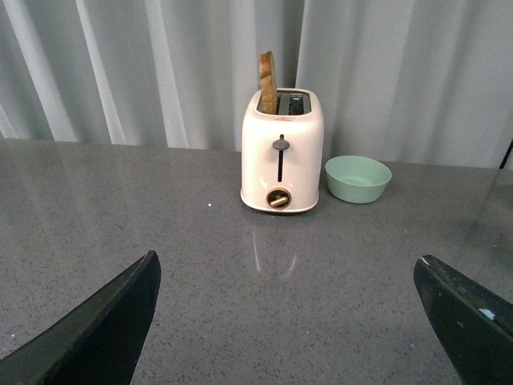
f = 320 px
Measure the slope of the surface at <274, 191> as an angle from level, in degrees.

83 deg

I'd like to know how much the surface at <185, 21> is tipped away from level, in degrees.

85 deg

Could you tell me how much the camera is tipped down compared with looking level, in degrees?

30 deg

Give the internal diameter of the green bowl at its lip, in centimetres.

11.4 cm

